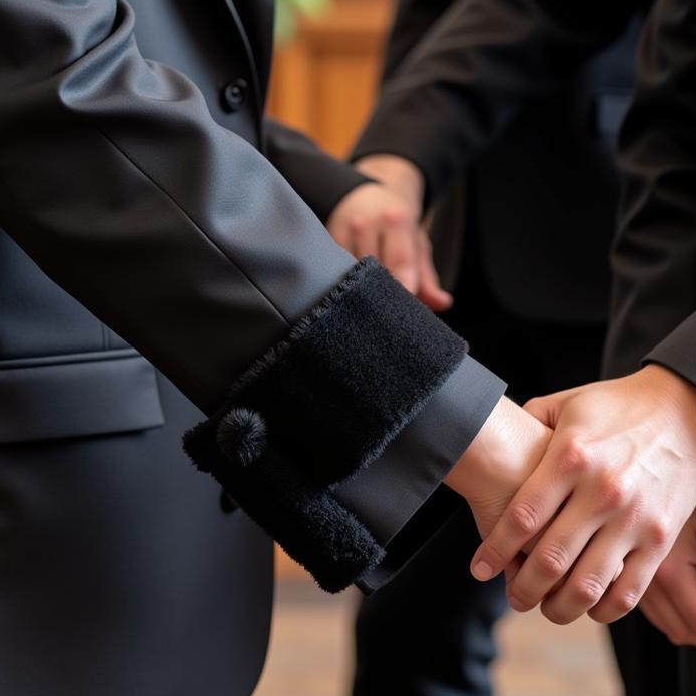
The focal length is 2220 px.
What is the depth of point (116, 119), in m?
1.352
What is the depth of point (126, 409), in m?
1.454
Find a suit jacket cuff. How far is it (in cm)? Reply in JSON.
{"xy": [332, 419], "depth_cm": 136.6}
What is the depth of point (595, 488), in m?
1.430
